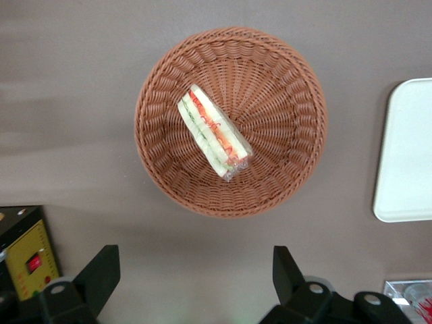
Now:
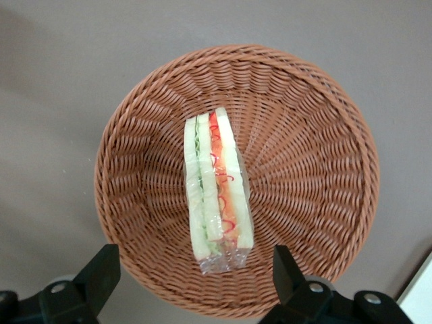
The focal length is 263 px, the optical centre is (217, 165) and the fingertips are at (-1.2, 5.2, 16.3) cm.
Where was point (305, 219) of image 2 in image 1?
[284, 143]
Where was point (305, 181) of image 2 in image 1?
[279, 114]
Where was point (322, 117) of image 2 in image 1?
[280, 68]
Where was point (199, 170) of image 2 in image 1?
[199, 129]
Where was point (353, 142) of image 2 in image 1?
[303, 81]
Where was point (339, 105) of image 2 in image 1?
[289, 56]
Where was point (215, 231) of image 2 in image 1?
[222, 156]
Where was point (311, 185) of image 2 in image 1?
[284, 117]
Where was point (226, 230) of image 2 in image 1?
[229, 153]
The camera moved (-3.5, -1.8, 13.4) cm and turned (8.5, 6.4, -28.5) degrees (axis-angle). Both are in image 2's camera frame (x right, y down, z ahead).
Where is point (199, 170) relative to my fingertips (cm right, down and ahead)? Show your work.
Same point in image 1: (199, 129)
Lens distortion: small
Without the rotation = (199, 129) rotated by (-8.5, -6.4, 28.5) degrees = (181, 155)
Parallax in x = 181 - 199 = -18 px
Pixels from centre = 181 - 217 = -36 px
Depth = (focal length * move right - pixels from centre * move ahead) / parallax = (263 * (-3.5) - (-36) * 13.4) / (-18) = (-920.5 - (-482.4)) / (-18) = -438.1 / (-18) = 24.3 cm
Right of the camera = (x - centre x) * depth / focal length = (199 - 217) * 24.3 / 263 = -1.7 cm
Down from the camera = (y - centre y) * depth / focal length = (170 - 165) * 24.3 / 263 = 0.5 cm
From the fingertips = (right, down, depth) - fingertips = (-1.7, 0.5, 24.3) - (-1.2, 5.2, 16.3) = (-0.5, -4.7, 8.0) cm
Between the fingers? no
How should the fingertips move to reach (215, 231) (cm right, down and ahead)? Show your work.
Same point in image 1: (222, 156)
Lens distortion: small
Without the rotation = (222, 156) rotated by (-8.5, -6.4, 28.5) degrees = (188, 190)
Parallax in y = 190 - 231 = -41 px
Pixels from centre = 190 - 165 = 25 px
Depth = (focal length * move down - pixels from centre * move ahead) / parallax = (263 * (-1.8) - 25 * 13.4) / (-41) = (-473.4 - 335) / (-41) = -808.4 / (-41) = 19.7 cm
Right of the camera = (x - centre x) * depth / focal length = (215 - 217) * 19.7 / 263 = -0.1 cm
Down from the camera = (y - centre y) * depth / focal length = (231 - 165) * 19.7 / 263 = 4.9 cm
From the fingertips = (right, down, depth) - fingertips = (-0.1, 4.9, 19.7) - (-1.2, 5.2, 16.3) = (1.1, -0.3, 3.4) cm
Between the fingers? no
